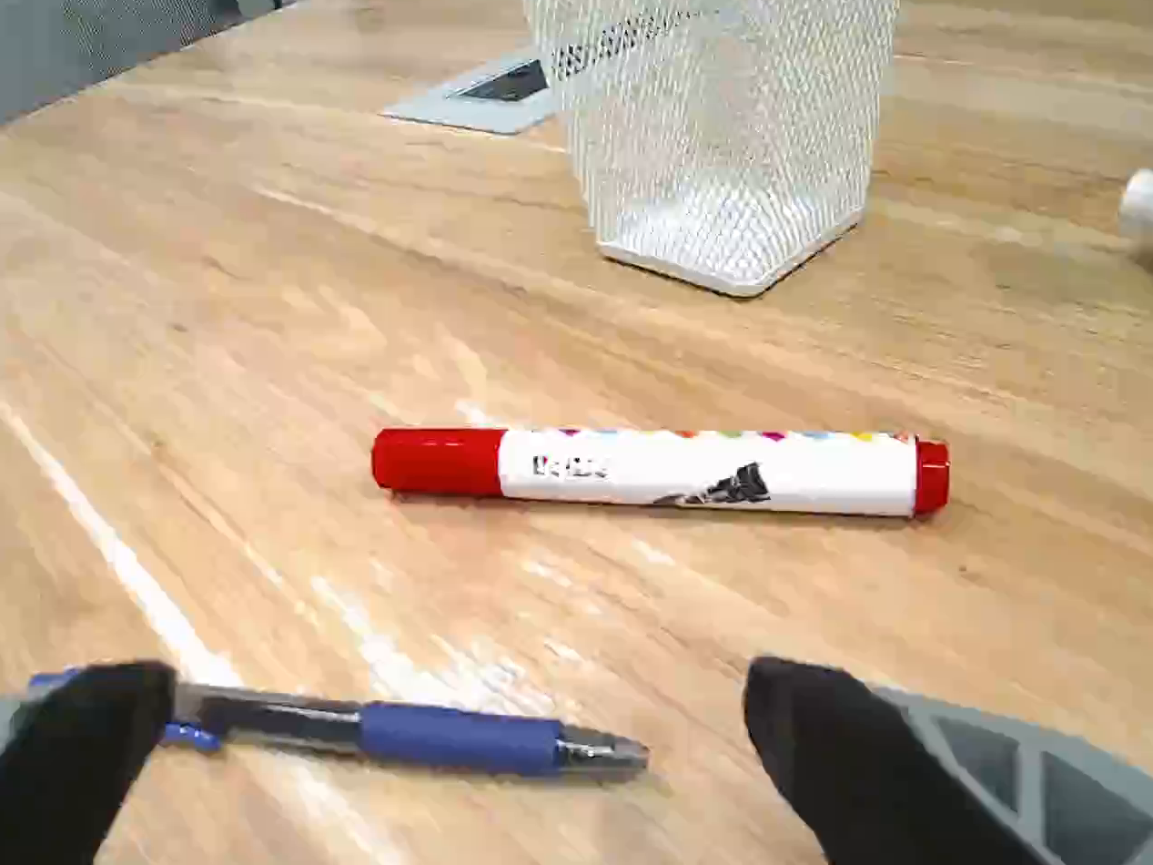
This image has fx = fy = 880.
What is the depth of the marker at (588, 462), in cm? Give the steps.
Real size ~ 13.4 cm
Edge pixels: (372, 454), (948, 477)
Size in pixels = sqrt((948 - 372)**2 + (477 - 454)**2) = 576 px
Depth = focal length * real size / size in pixels = 880 * 13.4 / 576 = 20.5 cm
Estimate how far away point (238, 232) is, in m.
0.420
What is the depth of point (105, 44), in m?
0.969
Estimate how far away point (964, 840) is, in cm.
7.0
